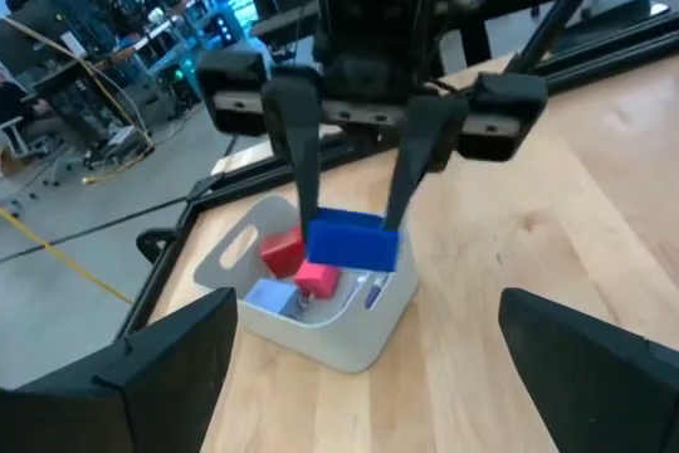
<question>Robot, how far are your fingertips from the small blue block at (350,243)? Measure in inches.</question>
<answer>1.9 inches</answer>
